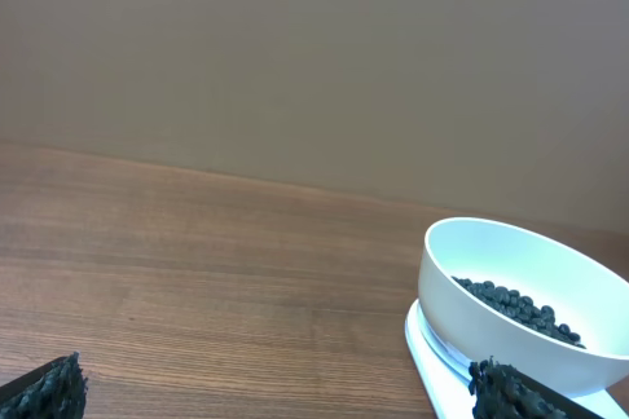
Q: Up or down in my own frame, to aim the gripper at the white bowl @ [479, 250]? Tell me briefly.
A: Move the gripper down.
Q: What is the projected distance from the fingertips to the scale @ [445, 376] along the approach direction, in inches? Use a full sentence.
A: The along-axis distance from the fingertips to the scale @ [445, 376] works out to 6.4 in.
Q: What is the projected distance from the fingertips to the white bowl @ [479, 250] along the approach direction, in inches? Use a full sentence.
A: The along-axis distance from the fingertips to the white bowl @ [479, 250] works out to 10.6 in.
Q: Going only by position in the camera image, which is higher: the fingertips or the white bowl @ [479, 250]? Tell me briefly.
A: The white bowl @ [479, 250] is higher in the camera image.
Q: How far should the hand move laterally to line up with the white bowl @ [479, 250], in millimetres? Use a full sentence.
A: The left-right offset of the white bowl @ [479, 250] with respect to the end effector is 174 mm to the right.
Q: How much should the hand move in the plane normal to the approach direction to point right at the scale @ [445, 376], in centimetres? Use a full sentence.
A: The gripper should go 11.7 cm to the right and 16.2 cm down.
